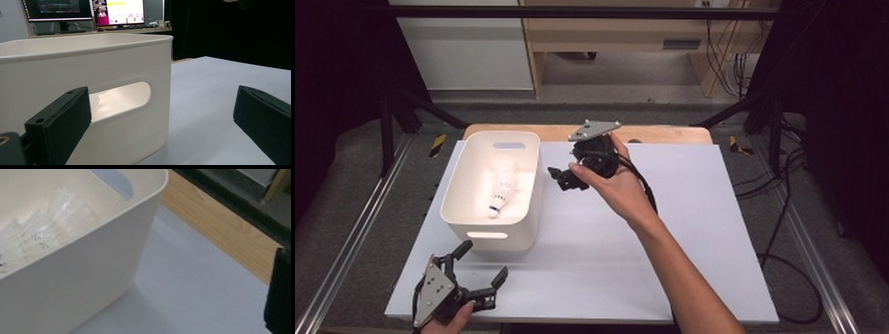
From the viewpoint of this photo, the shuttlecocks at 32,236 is 313 mm away.
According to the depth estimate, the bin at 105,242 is 228 mm from the camera.
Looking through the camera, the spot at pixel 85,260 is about 225 mm away.
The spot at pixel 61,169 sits 361 mm from the camera.
